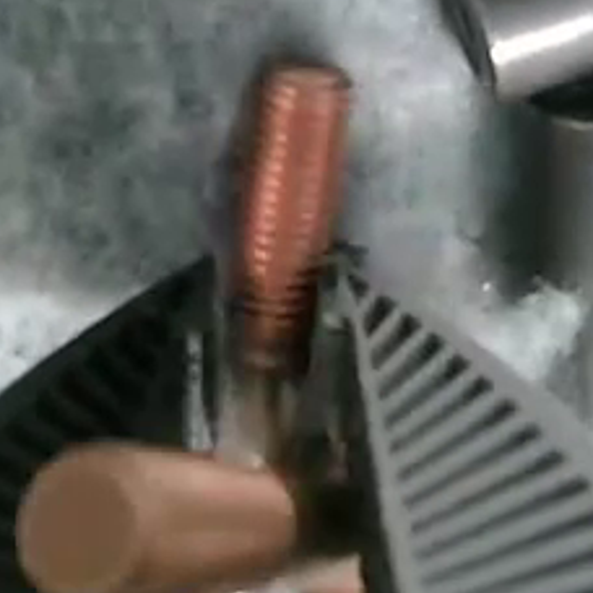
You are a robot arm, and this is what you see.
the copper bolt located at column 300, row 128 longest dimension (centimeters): 3.2
